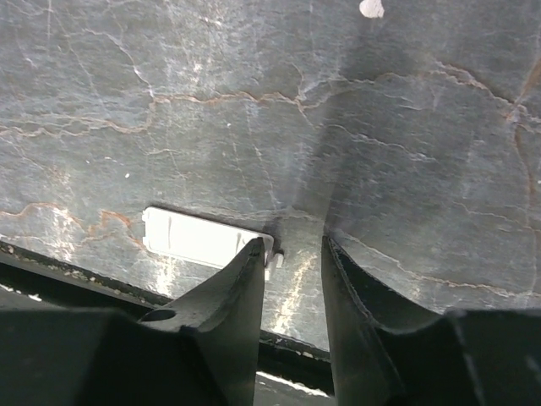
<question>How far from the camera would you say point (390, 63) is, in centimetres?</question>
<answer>11.1cm</answer>
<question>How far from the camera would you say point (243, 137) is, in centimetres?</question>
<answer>13.4cm</answer>
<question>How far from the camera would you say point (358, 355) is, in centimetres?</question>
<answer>6.4cm</answer>
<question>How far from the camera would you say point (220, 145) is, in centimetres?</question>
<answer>13.7cm</answer>
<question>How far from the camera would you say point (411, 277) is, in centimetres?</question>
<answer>15.1cm</answer>
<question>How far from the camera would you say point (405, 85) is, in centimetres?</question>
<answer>11.4cm</answer>
